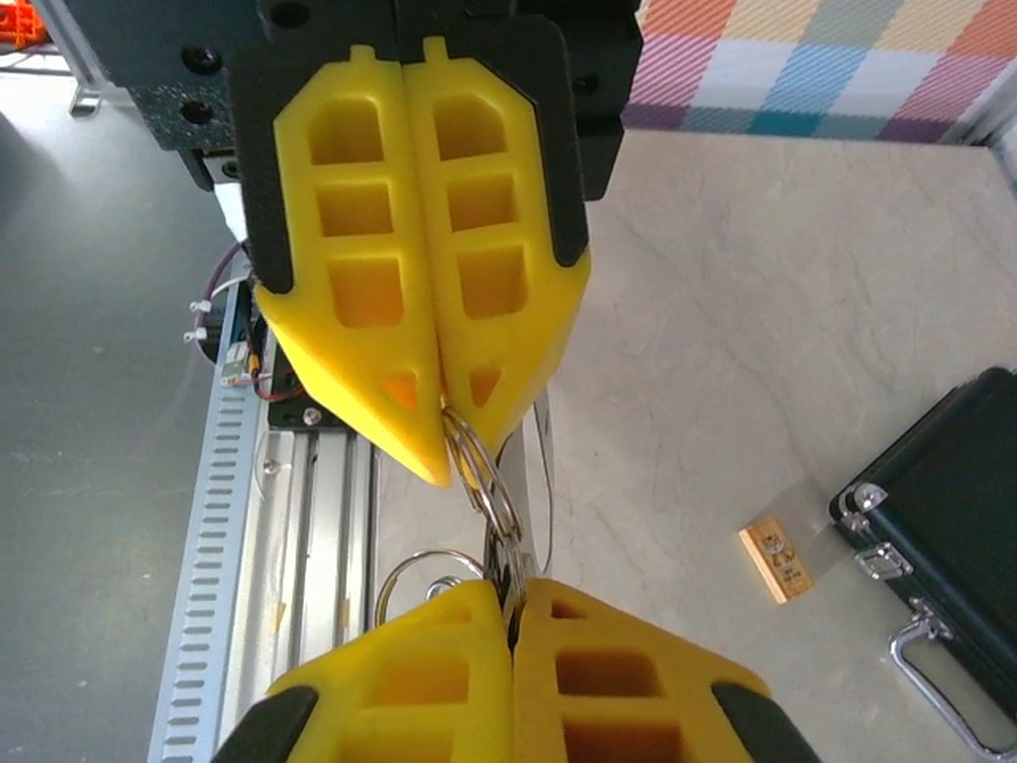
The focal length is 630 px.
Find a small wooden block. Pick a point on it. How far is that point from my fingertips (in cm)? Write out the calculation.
Where the fingertips would meet: at (511, 619), depth ≈ 9.3 cm
Small wooden block: at (768, 544), depth ≈ 48.3 cm
Ahead = object depth − fingertip depth = 48.3 − 9.3 = 39.0 cm
Right of the fingertips ≈ 20.6 cm
Down from the fingertips ≈ 9.0 cm
Total distance = √(ahead² + right² + down²) = √(39.0² + 20.6² + 9.0²) = 45.0 cm
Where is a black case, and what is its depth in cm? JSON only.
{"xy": [933, 533], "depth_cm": 44.6}
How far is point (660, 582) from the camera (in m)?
0.475
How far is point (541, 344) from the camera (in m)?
0.094
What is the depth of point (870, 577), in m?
0.494
